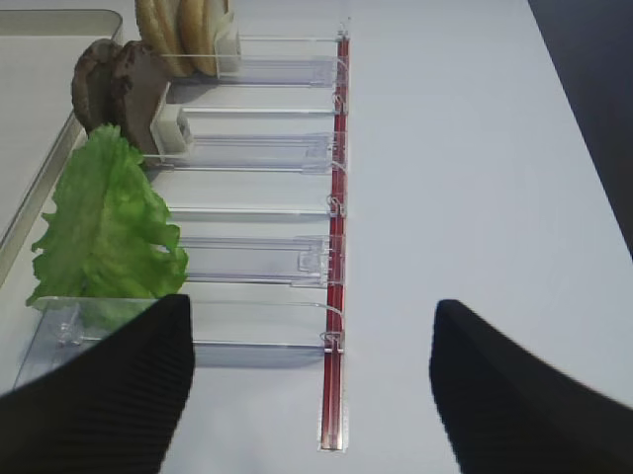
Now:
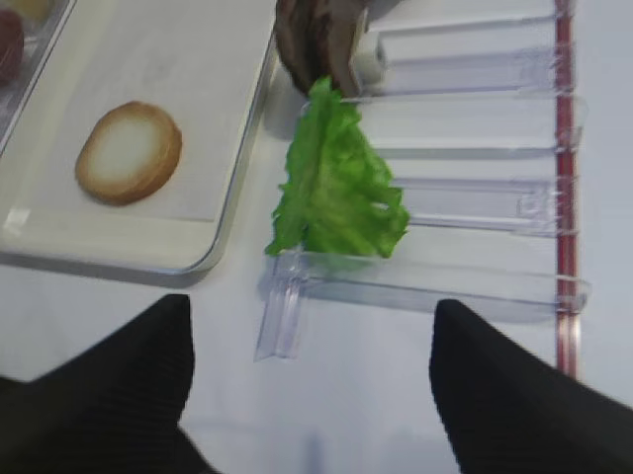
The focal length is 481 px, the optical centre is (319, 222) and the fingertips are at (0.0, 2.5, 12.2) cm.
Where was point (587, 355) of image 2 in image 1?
[349, 392]
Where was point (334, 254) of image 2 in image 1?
[106, 300]
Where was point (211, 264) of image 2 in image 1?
out of view
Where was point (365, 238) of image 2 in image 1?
[145, 287]
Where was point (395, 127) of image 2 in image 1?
[193, 194]
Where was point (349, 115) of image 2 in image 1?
[131, 155]
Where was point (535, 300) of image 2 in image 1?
[307, 345]
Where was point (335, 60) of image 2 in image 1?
[132, 119]
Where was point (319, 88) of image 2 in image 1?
[103, 130]
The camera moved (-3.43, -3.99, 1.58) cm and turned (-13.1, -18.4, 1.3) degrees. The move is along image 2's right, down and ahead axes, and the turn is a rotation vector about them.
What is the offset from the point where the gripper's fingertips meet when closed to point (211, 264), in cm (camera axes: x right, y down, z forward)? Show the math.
In image 1: out of view, so can't triangulate
Depth by eye ≈ 35.6 cm
Right of the camera = (x - centre x) * depth / focal length = (211 - 319) * 35.6 / 481 = -8.0 cm
Down from the camera = (y - centre y) * depth / focal length = (264 - 222) * 35.6 / 481 = 3.1 cm
From the fingertips = (right, down, depth) - fingertips = (-8.0, 3.1, 35.6) - (0.0, 2.5, 12.2) = (-8.0, 0.6, 23.4) cm
Between the fingers? no
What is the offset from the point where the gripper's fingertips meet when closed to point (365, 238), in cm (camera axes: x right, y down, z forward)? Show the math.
In image 1: (145, 287)
Lens distortion: small
Corrected for the turn = (145, 287) rotated by (13.1, 18.4, -1.3) degrees = (308, 177)
Shift in y = 177 - 238 = -61 px
Pixels from centre = 177 - 222 = -45 px
Depth = (focal length * move down - pixels from centre * move ahead) / shift = (481 * (-3.99) - (-45) * 1.58) / (-61) = (-1919.19 - (-71.1)) / (-61) = -1848.09 / (-61) = 30.3 cm
Right of the camera = (x - centre x) * depth / focal length = (365 - 319) * 30.3 / 481 = 2.9 cm
Down from the camera = (y - centre y) * depth / focal length = (238 - 222) * 30.3 / 481 = 1.0 cm
From the fingertips = (right, down, depth) - fingertips = (2.9, 1.0, 30.3) - (0.0, 2.5, 12.2) = (2.9, -1.5, 18.1) cm
Between the fingers? no
